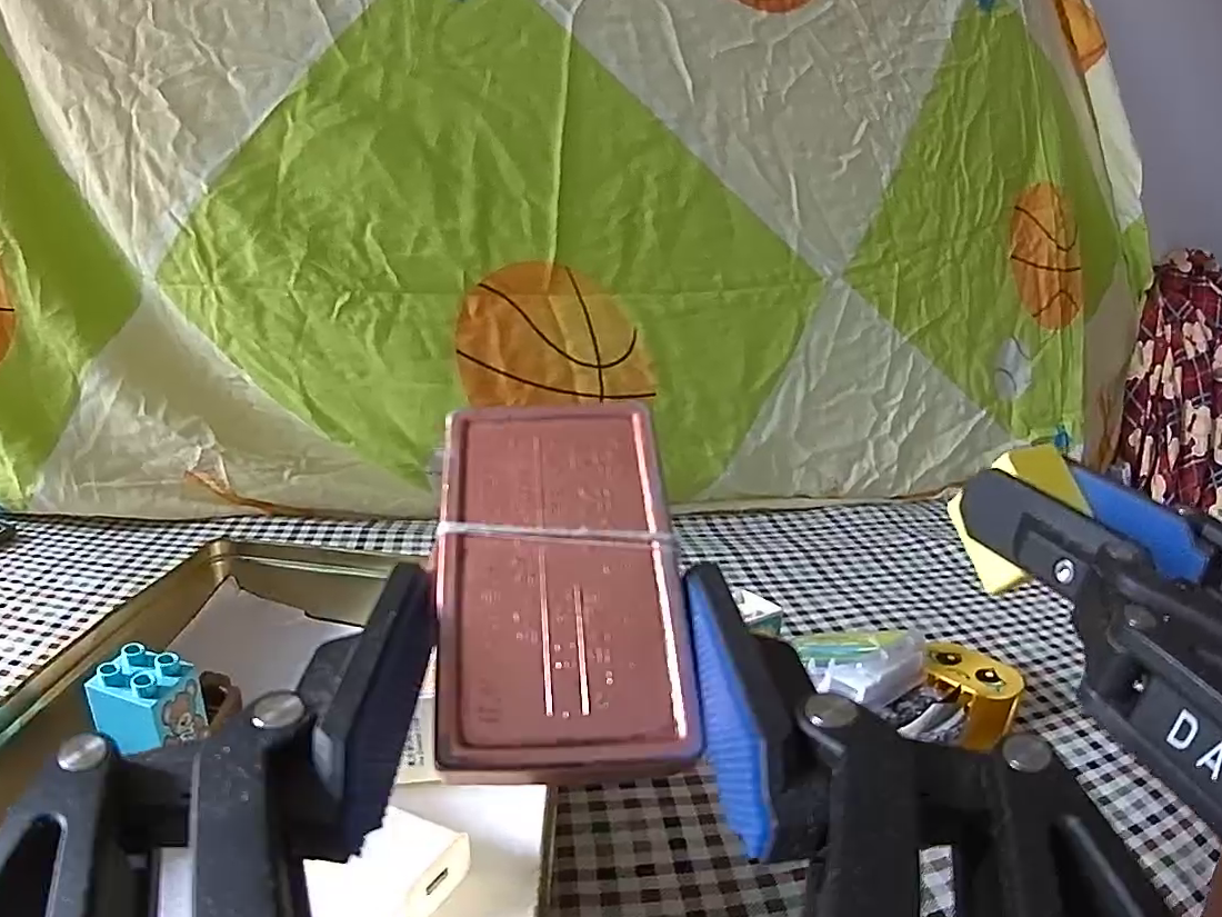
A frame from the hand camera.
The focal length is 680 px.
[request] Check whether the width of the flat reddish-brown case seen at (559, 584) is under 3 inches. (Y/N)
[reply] Y
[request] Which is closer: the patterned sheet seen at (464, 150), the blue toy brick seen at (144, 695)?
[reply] The blue toy brick
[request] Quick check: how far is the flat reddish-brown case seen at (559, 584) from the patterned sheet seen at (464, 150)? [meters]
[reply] 0.419 meters
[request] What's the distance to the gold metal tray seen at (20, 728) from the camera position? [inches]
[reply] 6.8 inches
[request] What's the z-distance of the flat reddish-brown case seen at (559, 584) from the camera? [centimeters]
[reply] 11.3 centimeters
